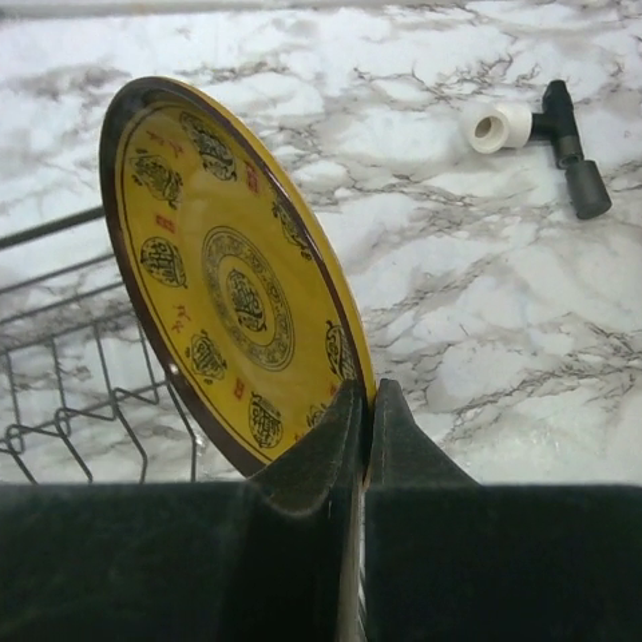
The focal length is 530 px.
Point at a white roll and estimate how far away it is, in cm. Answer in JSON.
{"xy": [496, 126], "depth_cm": 41.4}
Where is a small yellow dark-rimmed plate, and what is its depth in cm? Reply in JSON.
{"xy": [233, 273], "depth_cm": 18.7}
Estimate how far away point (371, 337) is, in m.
0.399
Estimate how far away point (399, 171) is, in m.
0.447
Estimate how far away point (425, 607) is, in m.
0.029
